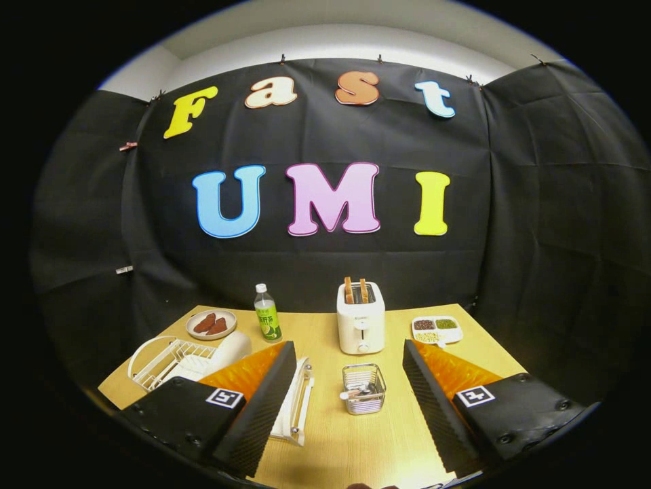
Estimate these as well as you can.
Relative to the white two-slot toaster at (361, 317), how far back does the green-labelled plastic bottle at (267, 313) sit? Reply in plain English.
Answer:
Compared with the white two-slot toaster at (361, 317), the green-labelled plastic bottle at (267, 313) is farther from the lens by 0.084m.
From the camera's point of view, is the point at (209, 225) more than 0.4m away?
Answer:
yes
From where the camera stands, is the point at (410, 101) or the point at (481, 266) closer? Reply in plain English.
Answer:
Measured from the camera, the closer of the point at (410, 101) and the point at (481, 266) is the point at (410, 101).
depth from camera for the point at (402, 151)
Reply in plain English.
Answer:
The point at (402, 151) appears at a camera distance of 0.772m.
